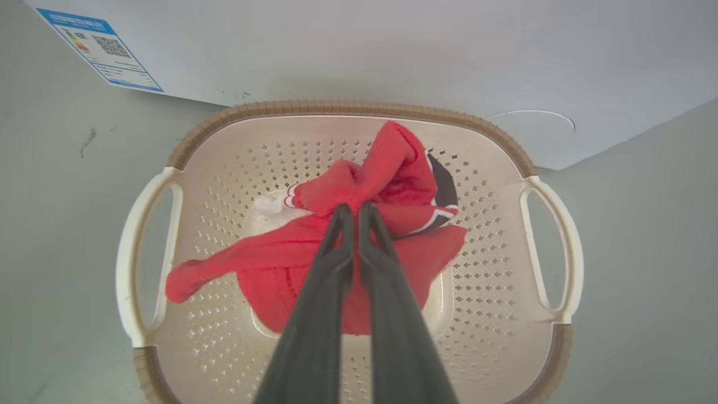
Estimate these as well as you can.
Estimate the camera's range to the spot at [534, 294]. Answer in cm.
Roughly 23.4 centimetres from the viewpoint.
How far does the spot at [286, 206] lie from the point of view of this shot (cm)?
34.5 centimetres from the camera.
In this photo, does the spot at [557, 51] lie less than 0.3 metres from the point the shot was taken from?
yep
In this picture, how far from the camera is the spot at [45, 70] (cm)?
Approximately 37.1 centimetres.
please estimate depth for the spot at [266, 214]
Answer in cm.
Depth: 34.9 centimetres.
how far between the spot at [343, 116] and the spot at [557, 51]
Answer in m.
Roughly 0.174 metres.
